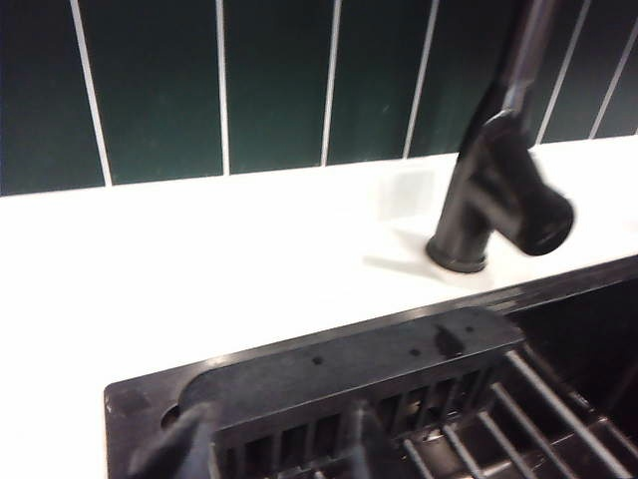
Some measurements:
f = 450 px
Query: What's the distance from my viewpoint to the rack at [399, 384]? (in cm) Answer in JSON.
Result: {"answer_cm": 26.0}
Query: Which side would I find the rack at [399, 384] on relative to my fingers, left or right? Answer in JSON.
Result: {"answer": "right"}
